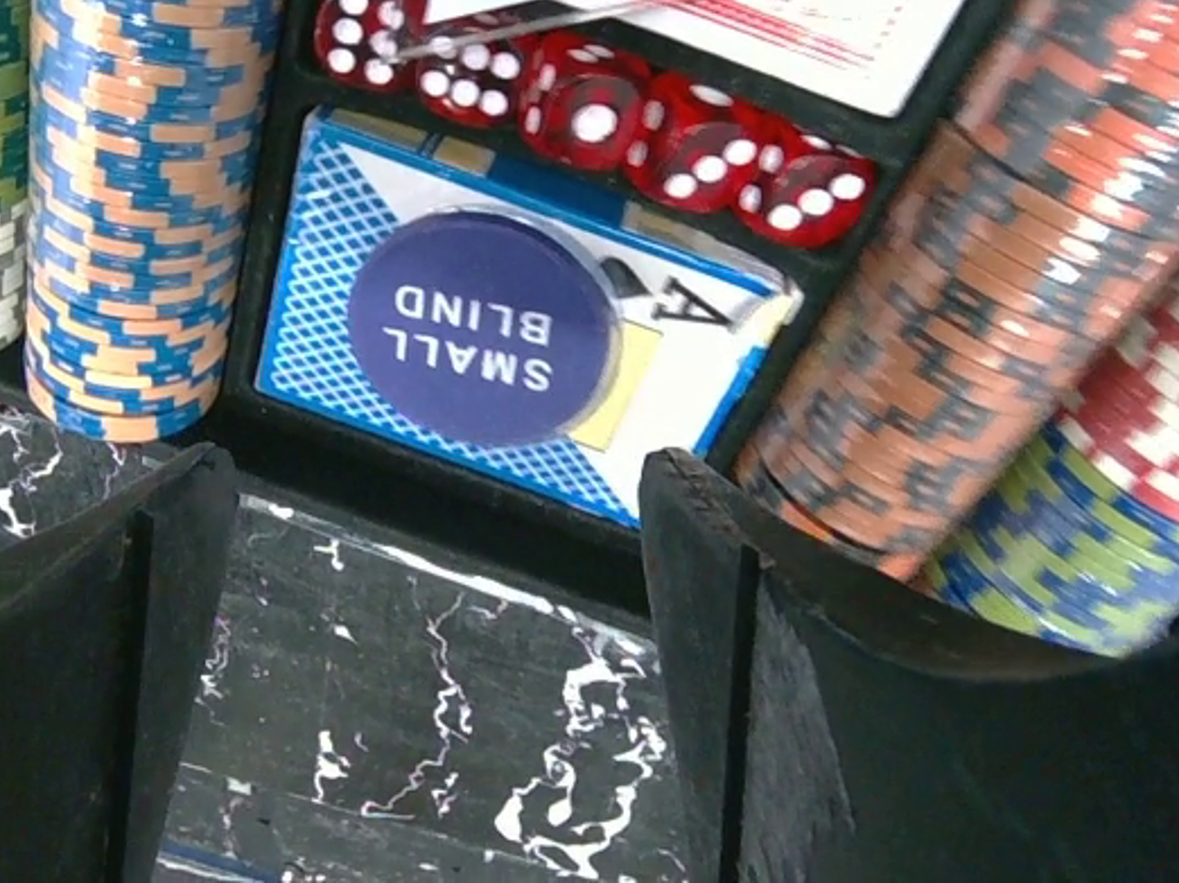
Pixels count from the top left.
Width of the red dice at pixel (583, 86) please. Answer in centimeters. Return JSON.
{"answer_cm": 2.1}
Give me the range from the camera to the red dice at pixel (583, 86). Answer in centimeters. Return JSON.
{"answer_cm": 15.6}
